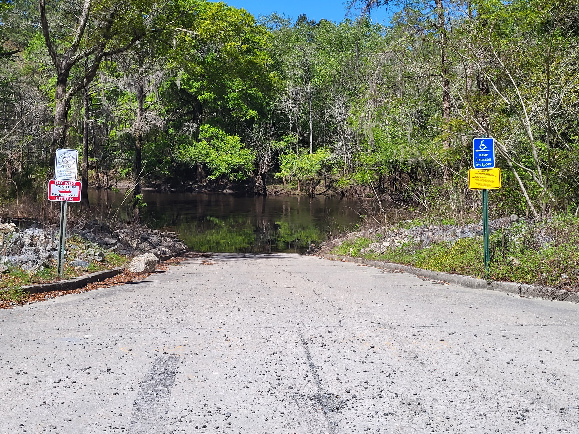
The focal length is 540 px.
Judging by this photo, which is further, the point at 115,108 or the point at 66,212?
the point at 115,108

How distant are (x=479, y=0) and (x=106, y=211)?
1568 cm

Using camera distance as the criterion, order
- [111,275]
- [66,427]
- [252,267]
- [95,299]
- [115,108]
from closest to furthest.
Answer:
[66,427], [95,299], [111,275], [252,267], [115,108]

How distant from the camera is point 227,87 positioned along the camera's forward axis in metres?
54.5

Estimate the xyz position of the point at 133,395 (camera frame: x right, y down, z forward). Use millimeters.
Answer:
(-1275, 1460, 4406)

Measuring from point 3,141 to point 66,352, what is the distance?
72.2 ft

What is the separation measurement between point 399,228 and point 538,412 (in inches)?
630

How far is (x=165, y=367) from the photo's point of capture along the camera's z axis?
16.6 feet

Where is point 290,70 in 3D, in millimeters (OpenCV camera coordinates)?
(58, -16851, 61844)

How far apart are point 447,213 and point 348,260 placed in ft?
14.5

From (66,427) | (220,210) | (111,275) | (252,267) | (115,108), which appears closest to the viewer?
(66,427)

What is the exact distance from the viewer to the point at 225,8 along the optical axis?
39312 millimetres

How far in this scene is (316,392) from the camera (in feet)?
14.6

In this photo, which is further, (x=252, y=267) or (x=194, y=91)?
(x=194, y=91)

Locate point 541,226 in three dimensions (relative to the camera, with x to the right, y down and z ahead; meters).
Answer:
(5.33, 0.20, 11.37)

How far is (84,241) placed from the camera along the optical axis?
46.9 ft

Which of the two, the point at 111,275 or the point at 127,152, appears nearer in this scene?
the point at 111,275

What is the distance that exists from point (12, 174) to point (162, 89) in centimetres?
2412

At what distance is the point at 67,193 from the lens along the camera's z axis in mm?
10844

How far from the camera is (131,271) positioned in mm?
13406

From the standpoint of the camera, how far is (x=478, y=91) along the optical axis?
60.5 ft

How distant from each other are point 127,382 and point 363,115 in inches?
875

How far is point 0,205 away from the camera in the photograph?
1788cm
